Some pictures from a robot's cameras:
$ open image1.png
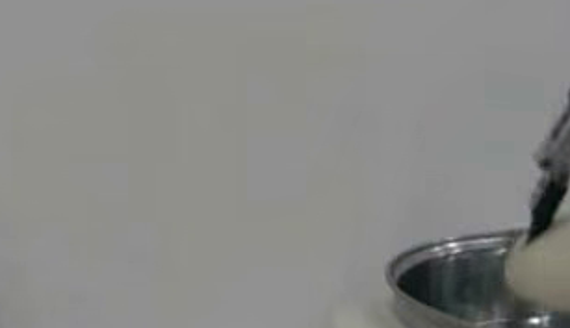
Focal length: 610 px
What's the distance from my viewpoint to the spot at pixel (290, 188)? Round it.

Approximately 68 centimetres

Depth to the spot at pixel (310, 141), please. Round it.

Approximately 68 centimetres

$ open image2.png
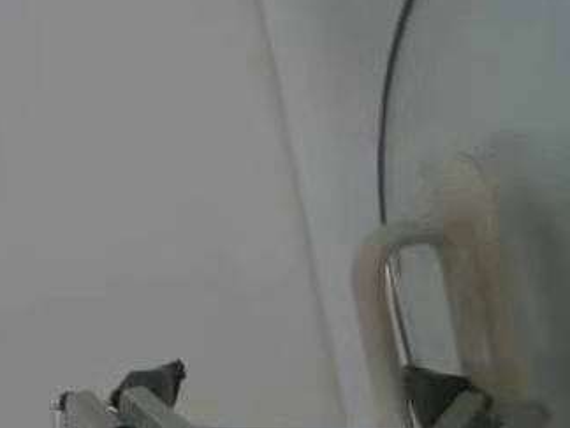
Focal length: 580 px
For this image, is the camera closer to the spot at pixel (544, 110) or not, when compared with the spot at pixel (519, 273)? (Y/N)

Y

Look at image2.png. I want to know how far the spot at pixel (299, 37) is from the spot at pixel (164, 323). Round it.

Approximately 27 centimetres

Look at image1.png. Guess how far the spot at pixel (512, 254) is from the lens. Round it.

Approximately 44 centimetres

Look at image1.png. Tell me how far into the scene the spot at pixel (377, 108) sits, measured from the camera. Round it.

Approximately 68 centimetres

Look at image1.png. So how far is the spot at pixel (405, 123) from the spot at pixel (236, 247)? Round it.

Approximately 23 centimetres

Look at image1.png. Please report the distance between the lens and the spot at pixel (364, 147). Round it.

Approximately 68 centimetres

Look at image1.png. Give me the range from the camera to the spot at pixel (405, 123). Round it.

Approximately 68 centimetres

